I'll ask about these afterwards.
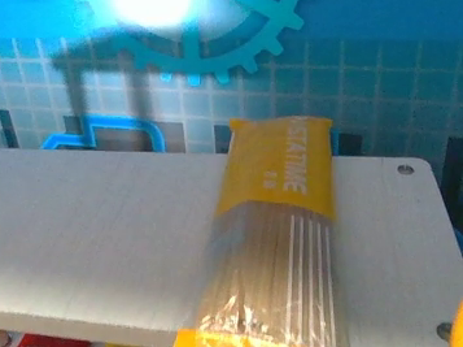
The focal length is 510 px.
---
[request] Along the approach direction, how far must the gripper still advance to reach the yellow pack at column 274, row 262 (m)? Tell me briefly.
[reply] Still 0.159 m.
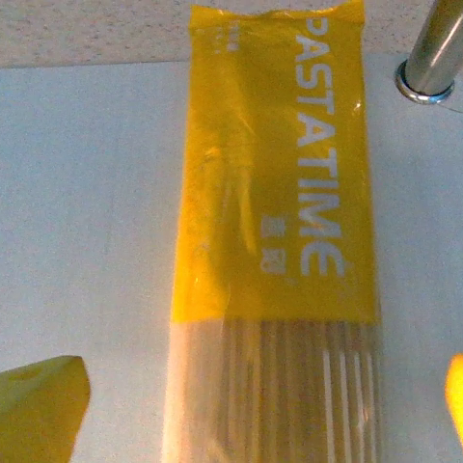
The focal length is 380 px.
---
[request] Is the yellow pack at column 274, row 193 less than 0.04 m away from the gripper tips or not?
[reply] no
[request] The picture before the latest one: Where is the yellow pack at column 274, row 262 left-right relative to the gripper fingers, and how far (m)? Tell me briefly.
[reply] 0.046 m right to line up with the yellow pack at column 274, row 262.
